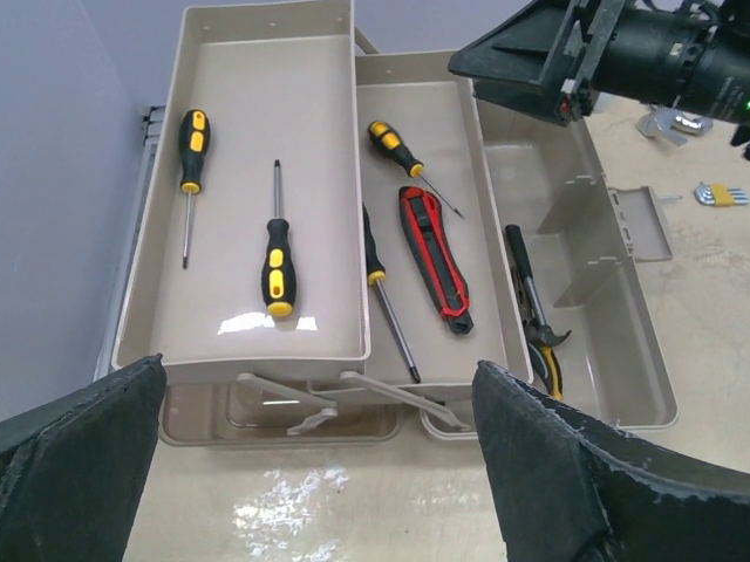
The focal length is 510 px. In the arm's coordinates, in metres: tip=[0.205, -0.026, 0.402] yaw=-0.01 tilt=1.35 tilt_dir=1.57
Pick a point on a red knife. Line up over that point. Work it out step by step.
Red knife: at (436, 252)
Going straight down, the gripper lands at: (364, 507)
Offset right in the picture ≈ 0.073 m
Offset up in the picture ≈ 0.197 m
Picture right, in the arm's axes = (cos(yaw), sin(yaw)) = (cos(-0.01), sin(-0.01)) = (1.000, -0.010)
Picture up, in the arm's axes = (-sin(yaw), cos(yaw)) = (0.010, 1.000)
Move = offset right * picture right + offset up * picture up = 0.073 * (1.000, -0.010) + 0.197 * (0.010, 1.000) = (0.075, 0.196) m
Target = tip + move = (0.205, -0.026) + (0.075, 0.196) = (0.280, 0.170) m
Distance to move = sqrt(0.075^2 + 0.196^2) = 0.210 m
Lined up already (within 0.02 m)? 0.210 >= 0.02, so no
